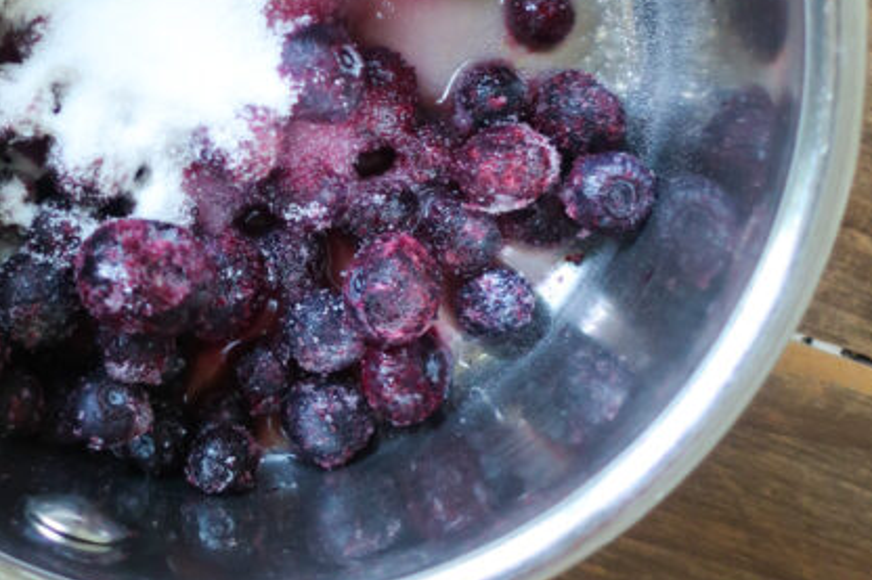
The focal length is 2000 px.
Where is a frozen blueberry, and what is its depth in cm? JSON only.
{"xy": [141, 273], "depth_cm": 25.5}
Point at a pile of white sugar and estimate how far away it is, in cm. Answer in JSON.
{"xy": [124, 11], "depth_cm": 27.6}
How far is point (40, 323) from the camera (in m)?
0.262
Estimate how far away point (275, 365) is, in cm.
26.9
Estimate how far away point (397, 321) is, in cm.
26.2
